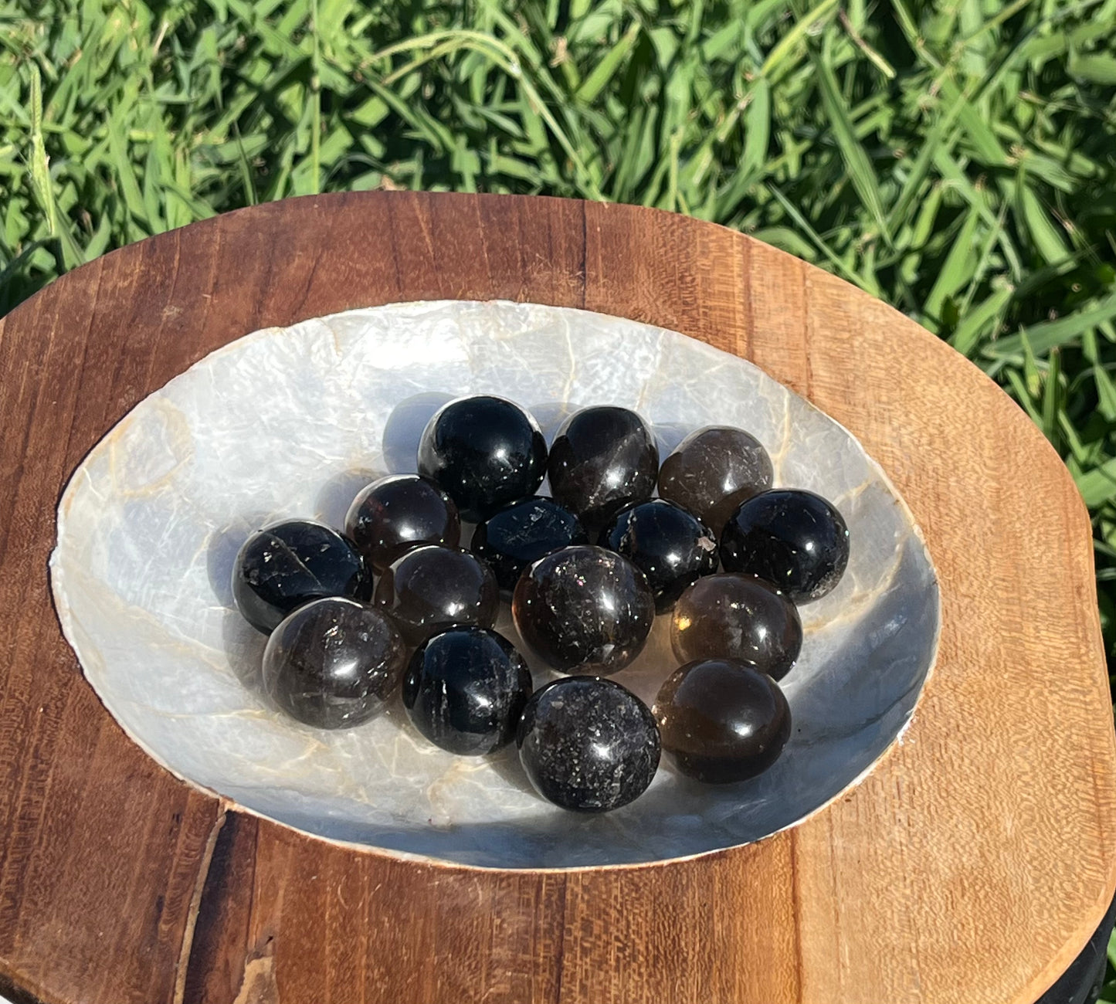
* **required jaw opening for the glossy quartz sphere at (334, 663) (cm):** 2.4
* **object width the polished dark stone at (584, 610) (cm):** 2.4
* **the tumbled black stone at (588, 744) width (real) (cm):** 2.3
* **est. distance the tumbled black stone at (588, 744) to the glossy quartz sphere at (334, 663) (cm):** 4.4
